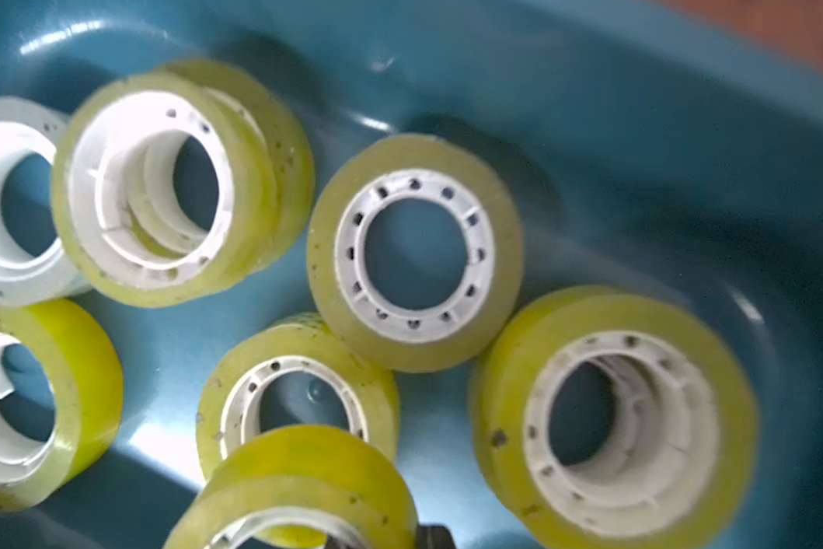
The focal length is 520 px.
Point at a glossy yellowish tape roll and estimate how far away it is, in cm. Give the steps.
Location: (634, 508)
Edges: (518, 516), (714, 334)
Apparent size = √((714 - 518)² + (516 - 334)²) = 267 px
Actual size ≈ 4.7 cm
Distance from the camera = focal length × actual size / apparent size = 520 × 4.7 / 267 = 9.2 cm
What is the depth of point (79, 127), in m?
0.104
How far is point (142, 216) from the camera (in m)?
0.119
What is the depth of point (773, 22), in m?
0.126
